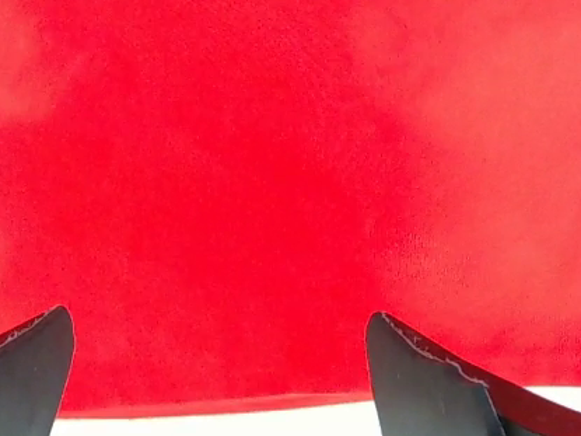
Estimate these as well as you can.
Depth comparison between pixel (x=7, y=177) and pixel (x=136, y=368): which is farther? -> Pixel (x=136, y=368).
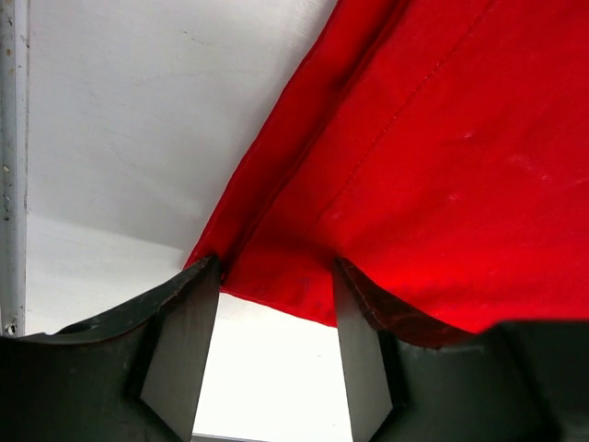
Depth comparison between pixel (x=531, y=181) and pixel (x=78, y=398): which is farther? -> Pixel (x=531, y=181).
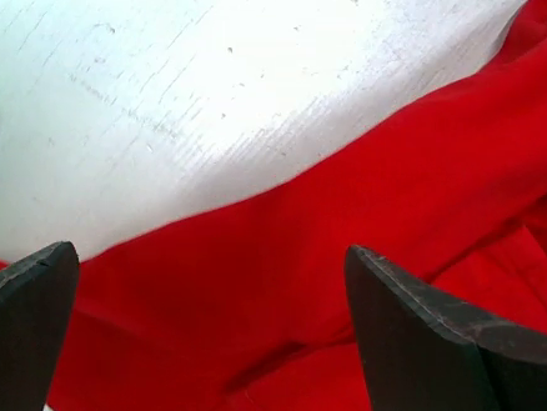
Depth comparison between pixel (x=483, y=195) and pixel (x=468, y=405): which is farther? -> Pixel (x=483, y=195).
